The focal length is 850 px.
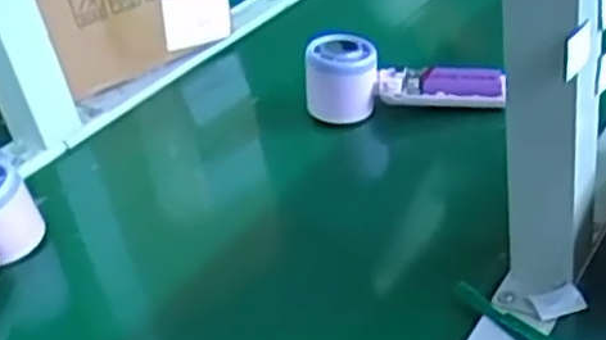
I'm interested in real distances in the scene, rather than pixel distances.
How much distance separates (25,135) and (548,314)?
45.5cm

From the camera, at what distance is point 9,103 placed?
2.353ft

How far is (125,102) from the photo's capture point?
0.79 meters

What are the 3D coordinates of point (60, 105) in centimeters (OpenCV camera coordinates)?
(-19.0, -5.0, 72.5)

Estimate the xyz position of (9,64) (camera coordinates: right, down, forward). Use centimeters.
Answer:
(-21.7, -7.8, 69.2)

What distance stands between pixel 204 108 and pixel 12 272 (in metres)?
0.30

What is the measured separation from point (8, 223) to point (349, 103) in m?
0.27

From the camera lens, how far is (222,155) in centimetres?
89.4

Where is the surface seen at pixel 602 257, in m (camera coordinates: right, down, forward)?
(0.185, 0.054, 0.504)

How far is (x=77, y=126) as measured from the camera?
745 millimetres

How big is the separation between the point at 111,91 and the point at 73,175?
0.299ft

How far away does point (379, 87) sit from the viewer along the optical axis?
692 mm

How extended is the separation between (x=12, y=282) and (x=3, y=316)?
0.080 feet

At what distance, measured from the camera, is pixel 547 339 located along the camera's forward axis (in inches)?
17.57

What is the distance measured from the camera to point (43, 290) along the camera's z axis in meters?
0.63

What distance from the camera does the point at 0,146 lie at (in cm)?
74.3

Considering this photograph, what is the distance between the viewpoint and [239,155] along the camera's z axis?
903 millimetres
